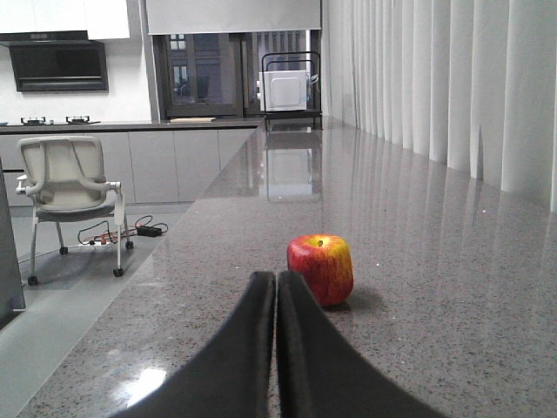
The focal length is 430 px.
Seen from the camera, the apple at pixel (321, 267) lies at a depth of 0.417 metres.
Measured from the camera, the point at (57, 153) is 2.472 metres away.
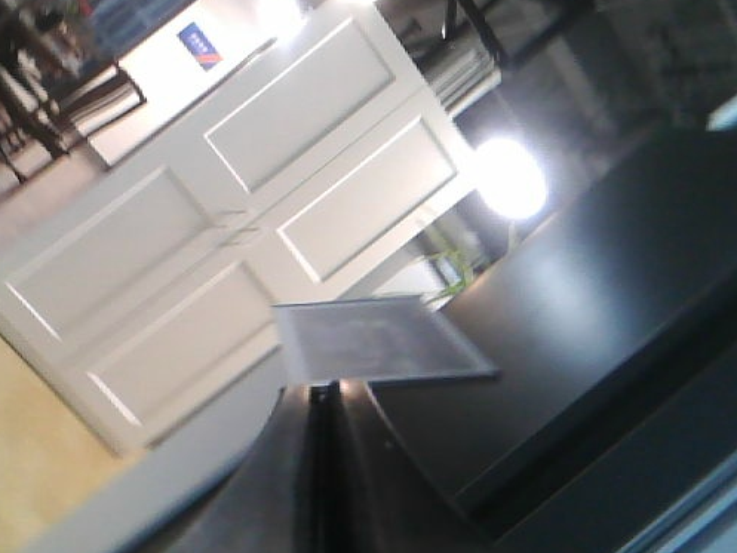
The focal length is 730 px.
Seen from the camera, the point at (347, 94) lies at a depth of 2.376 metres.
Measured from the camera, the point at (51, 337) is 2.968 metres away.
